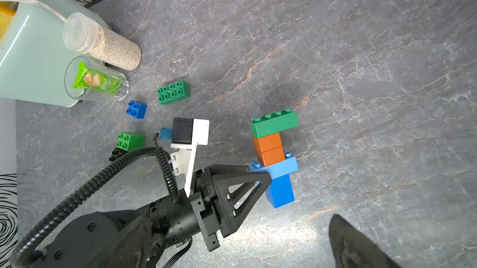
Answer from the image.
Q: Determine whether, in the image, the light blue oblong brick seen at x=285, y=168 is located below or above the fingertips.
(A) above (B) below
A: A
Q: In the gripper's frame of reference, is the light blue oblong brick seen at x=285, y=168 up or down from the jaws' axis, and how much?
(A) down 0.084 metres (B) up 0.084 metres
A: A
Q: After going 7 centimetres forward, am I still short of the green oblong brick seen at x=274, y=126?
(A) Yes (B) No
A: A
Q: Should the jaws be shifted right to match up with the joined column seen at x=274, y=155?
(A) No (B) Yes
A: B
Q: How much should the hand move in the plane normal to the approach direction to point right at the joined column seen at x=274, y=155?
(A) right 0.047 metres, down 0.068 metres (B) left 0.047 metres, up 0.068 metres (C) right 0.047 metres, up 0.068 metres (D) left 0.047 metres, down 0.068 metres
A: A
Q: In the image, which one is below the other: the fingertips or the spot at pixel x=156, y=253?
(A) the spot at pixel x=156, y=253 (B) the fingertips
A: A
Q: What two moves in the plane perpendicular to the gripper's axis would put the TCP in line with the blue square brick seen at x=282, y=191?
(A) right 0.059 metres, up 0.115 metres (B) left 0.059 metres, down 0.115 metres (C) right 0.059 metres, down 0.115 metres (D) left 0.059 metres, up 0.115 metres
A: C
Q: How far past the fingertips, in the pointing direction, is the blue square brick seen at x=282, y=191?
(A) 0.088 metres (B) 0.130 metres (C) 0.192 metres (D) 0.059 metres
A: B
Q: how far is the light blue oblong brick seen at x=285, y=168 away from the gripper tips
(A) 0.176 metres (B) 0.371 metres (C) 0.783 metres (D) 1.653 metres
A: A
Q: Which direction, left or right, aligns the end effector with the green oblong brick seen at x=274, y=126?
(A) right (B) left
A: A
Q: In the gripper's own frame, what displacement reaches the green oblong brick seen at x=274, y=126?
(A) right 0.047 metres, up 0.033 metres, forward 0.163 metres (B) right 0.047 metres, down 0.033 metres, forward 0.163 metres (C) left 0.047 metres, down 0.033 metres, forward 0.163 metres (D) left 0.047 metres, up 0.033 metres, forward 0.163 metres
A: B
